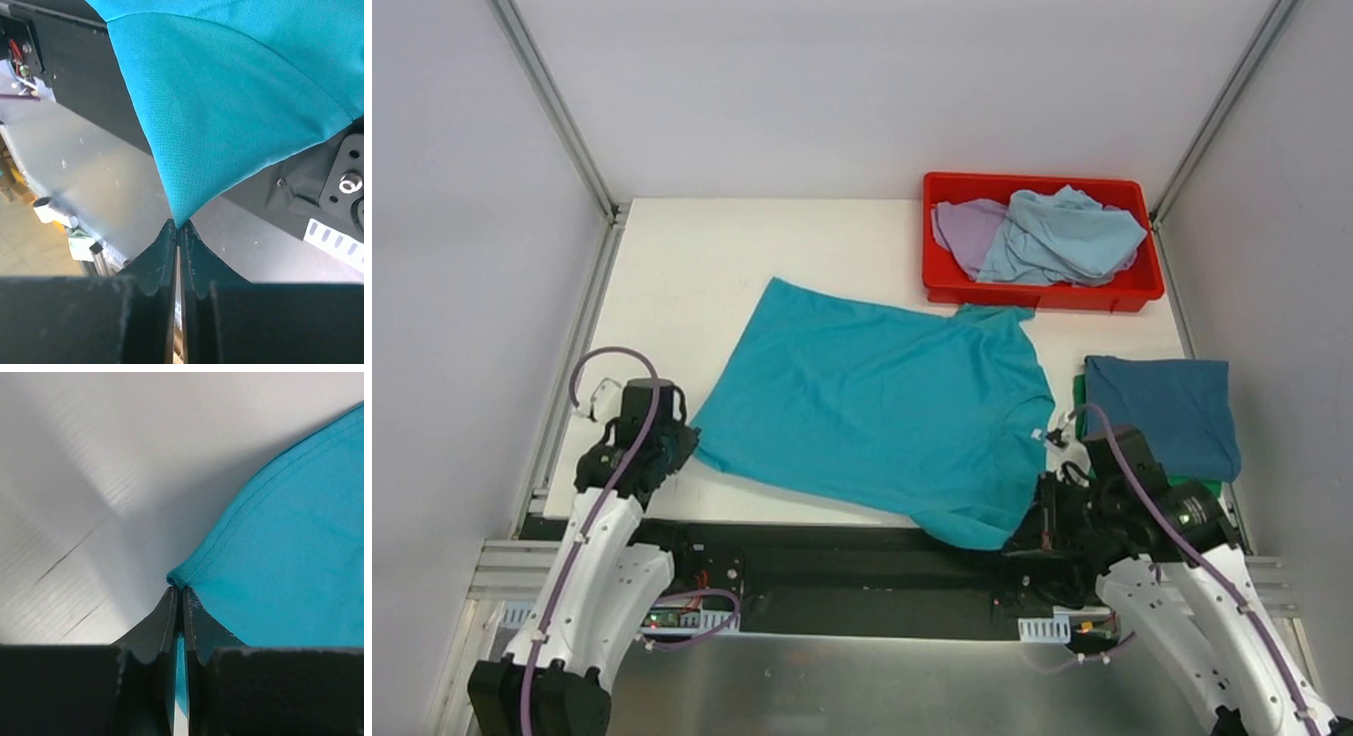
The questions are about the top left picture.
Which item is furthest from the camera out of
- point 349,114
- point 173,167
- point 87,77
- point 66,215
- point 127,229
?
point 66,215

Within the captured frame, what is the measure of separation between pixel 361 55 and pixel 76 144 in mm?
438

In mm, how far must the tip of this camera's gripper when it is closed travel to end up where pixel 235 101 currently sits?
71

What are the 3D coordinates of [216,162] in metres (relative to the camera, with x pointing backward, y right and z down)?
(-0.138, 0.016, -0.009)

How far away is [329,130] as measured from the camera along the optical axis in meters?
0.175

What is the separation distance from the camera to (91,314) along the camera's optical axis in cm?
3.0

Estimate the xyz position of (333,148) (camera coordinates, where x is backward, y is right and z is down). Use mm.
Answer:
(-201, 104, -23)

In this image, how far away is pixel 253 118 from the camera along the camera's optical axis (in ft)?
0.521

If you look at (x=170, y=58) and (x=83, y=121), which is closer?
(x=170, y=58)

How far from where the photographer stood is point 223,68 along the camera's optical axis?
0.568ft

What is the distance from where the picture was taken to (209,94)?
160 mm

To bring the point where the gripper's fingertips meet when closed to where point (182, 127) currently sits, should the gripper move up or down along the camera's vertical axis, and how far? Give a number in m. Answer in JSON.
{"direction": "up", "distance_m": 0.047}

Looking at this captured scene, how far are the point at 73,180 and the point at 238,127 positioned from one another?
1.695 feet

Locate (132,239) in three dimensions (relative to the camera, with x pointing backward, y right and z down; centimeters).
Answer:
(-54.7, -9.2, 10.7)

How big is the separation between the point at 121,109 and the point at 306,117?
23.4 cm

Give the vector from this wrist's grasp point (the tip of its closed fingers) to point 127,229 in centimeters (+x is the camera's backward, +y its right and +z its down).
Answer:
(-38.9, -9.9, 6.7)

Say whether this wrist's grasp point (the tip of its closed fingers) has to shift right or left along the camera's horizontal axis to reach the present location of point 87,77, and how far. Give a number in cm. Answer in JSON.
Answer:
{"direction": "left", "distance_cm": 11.7}

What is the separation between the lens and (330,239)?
0.810 ft

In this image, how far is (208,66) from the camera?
6.75 inches

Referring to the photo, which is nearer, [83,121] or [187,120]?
[187,120]

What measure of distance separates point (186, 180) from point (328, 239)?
176 millimetres

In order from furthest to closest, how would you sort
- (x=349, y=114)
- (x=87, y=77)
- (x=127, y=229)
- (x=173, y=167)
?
1. (x=127, y=229)
2. (x=87, y=77)
3. (x=349, y=114)
4. (x=173, y=167)

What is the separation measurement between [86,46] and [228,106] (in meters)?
0.249

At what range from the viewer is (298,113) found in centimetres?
17.3

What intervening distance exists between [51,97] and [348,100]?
0.434 m

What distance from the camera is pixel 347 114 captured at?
17.5 cm

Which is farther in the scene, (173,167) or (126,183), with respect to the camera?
(126,183)
